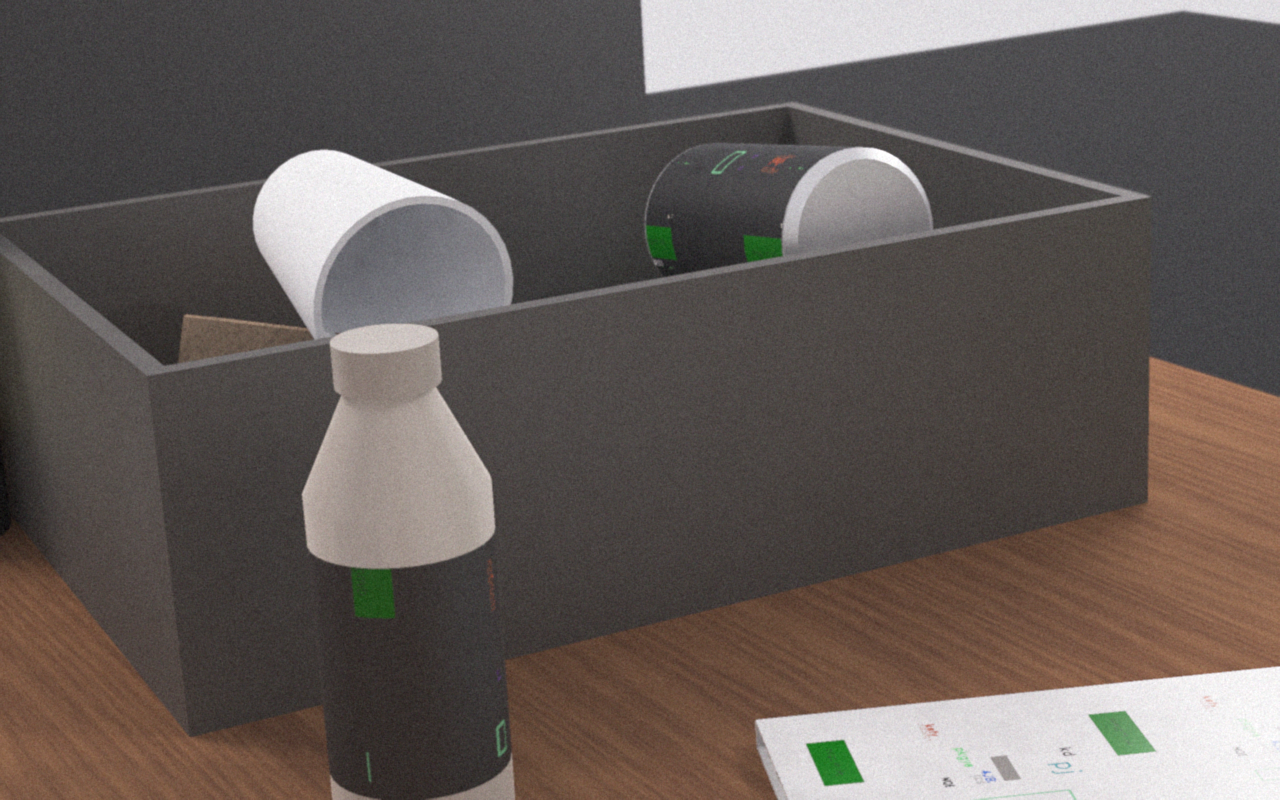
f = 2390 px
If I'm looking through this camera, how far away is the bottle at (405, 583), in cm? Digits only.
65.7
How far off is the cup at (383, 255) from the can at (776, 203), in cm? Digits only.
15.7
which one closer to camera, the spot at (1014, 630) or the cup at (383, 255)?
spot at (1014, 630)
